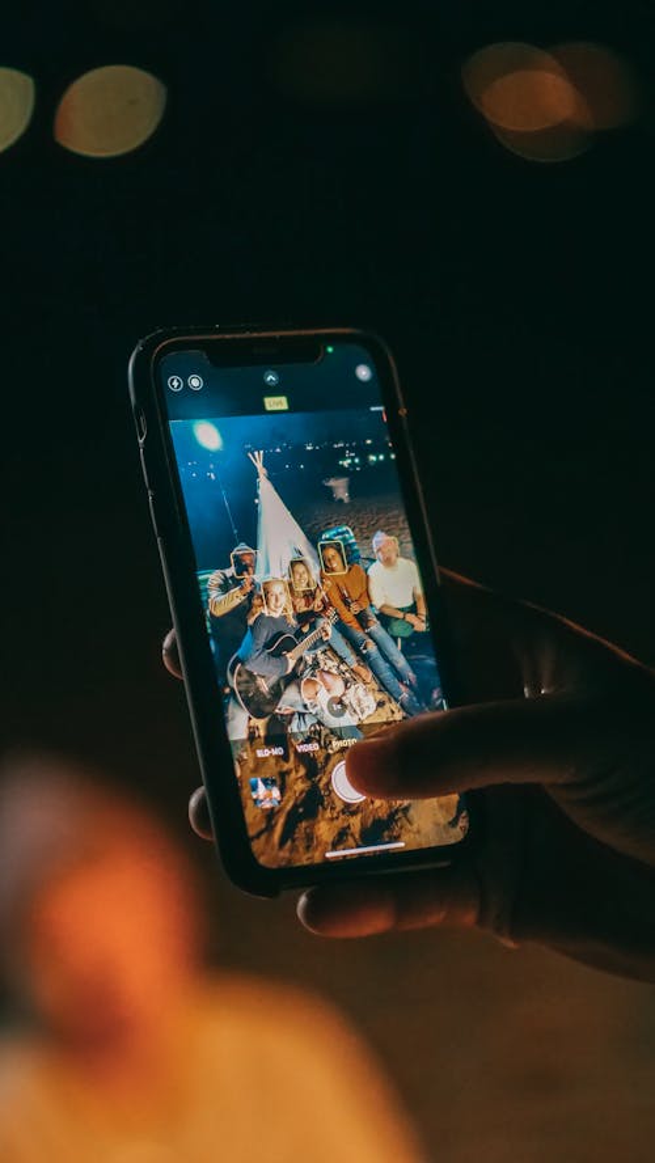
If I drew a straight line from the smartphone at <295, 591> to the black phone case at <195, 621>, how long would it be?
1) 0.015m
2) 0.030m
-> 2
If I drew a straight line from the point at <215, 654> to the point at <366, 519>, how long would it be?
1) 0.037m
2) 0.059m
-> 2
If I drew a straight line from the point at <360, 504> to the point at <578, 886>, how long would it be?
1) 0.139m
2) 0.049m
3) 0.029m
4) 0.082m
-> 1
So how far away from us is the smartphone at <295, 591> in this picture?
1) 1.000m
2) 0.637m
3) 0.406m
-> 3
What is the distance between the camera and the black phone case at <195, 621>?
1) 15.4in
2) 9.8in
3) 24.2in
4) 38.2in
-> 1
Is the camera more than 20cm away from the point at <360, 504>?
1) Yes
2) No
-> 1
